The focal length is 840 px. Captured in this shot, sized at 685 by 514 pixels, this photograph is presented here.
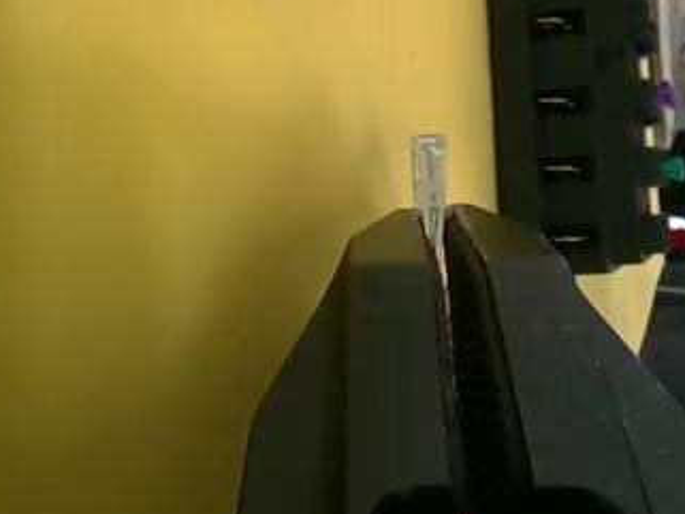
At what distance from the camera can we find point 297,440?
66mm

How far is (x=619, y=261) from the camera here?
7.23 inches

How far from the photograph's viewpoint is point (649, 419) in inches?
2.54

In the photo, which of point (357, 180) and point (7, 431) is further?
point (357, 180)

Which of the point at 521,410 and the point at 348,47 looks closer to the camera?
the point at 521,410

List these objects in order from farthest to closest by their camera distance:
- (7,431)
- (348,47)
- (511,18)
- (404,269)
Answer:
1. (511,18)
2. (348,47)
3. (404,269)
4. (7,431)

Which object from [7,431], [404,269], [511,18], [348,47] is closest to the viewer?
[7,431]

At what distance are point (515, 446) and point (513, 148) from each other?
0.431 ft

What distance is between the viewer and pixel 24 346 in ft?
0.202

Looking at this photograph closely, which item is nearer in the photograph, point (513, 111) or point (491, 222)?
point (491, 222)

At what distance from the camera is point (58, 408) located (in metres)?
0.065

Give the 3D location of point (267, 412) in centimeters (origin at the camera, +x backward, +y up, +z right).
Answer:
(-7.0, -1.2, -0.6)

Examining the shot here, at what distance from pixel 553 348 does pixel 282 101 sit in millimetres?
44

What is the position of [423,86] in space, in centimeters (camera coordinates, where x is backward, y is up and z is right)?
(-14.4, 3.0, 1.4)

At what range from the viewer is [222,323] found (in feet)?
0.274

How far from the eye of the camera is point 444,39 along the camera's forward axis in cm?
15.6

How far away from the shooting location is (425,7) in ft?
0.483

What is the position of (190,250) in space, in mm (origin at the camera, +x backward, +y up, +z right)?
(-78, 1, -14)

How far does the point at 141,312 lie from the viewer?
7.2 centimetres

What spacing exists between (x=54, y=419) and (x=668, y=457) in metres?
0.046
